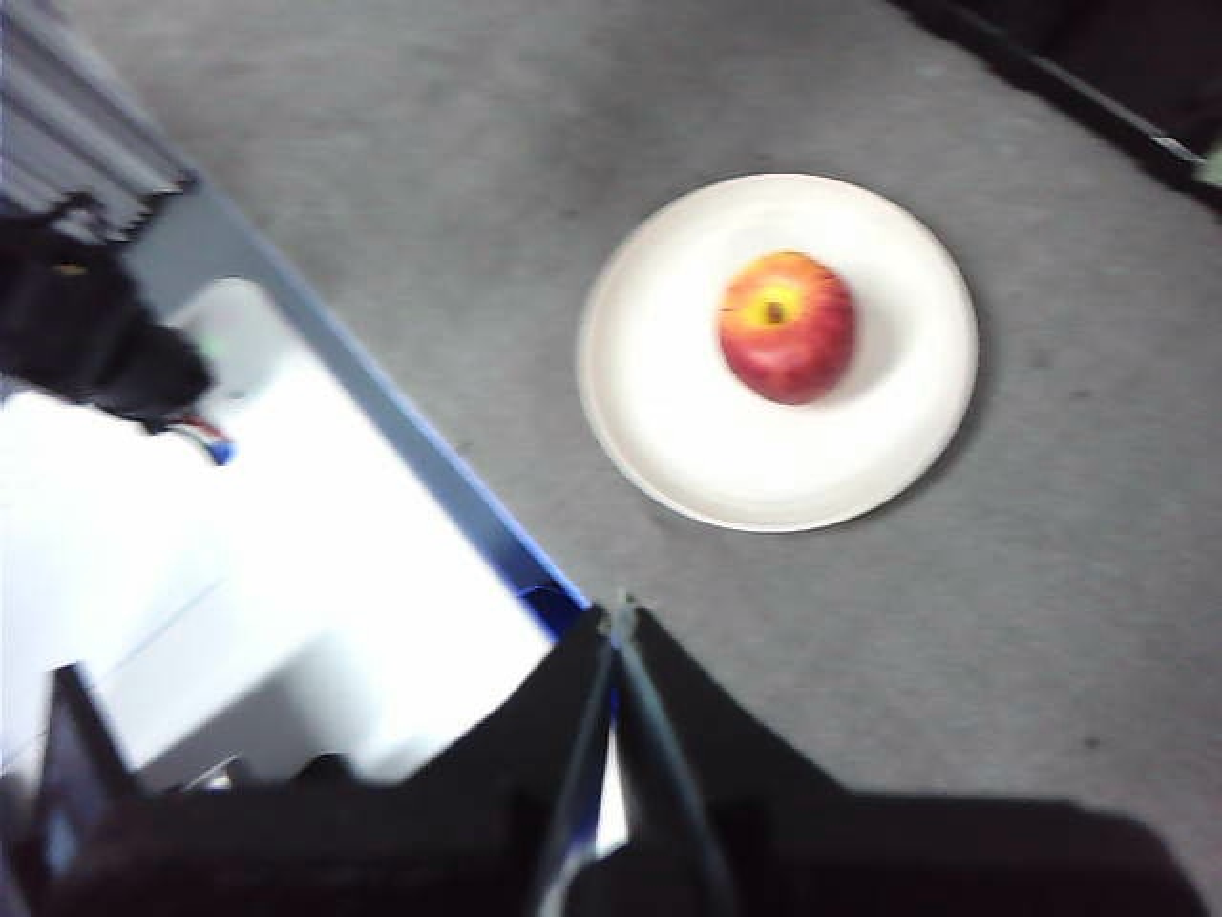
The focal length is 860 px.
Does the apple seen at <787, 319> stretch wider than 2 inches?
yes
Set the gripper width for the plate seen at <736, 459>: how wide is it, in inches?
8 inches
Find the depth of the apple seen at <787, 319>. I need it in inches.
16 inches
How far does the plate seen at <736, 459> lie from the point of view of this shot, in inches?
18 inches
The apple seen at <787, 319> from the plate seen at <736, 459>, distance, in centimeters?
8 centimeters
